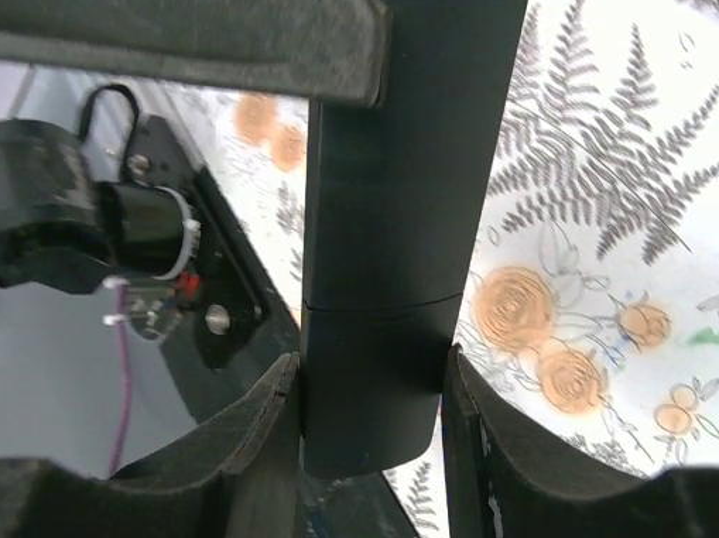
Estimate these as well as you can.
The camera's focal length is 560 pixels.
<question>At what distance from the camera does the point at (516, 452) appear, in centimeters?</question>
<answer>8.0 cm</answer>
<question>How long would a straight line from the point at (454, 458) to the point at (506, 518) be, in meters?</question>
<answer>0.043 m</answer>
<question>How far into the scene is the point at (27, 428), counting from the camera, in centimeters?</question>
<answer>57.0 cm</answer>
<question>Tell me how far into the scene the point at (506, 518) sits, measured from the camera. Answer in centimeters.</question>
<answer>6.5 cm</answer>
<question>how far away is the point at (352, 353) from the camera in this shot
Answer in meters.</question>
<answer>0.128 m</answer>
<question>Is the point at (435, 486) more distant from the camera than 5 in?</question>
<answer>Yes</answer>
